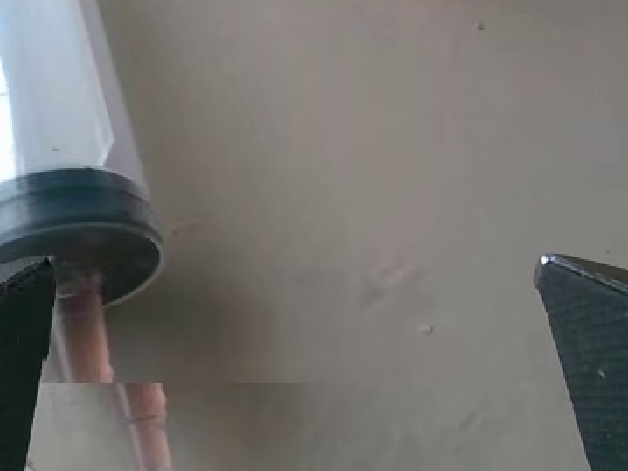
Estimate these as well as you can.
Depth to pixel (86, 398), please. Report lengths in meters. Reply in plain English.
In this image, the depth of pixel (86, 398) is roughly 0.110 meters.
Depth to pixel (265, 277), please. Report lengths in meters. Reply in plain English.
In this image, the depth of pixel (265, 277) is roughly 0.126 meters.
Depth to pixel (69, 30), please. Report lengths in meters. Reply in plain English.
In this image, the depth of pixel (69, 30) is roughly 0.122 meters.
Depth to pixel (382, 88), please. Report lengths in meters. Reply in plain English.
In this image, the depth of pixel (382, 88) is roughly 0.153 meters.
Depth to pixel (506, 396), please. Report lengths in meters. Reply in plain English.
In this image, the depth of pixel (506, 396) is roughly 0.120 meters.
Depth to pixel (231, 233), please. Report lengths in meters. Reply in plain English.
In this image, the depth of pixel (231, 233) is roughly 0.129 meters.
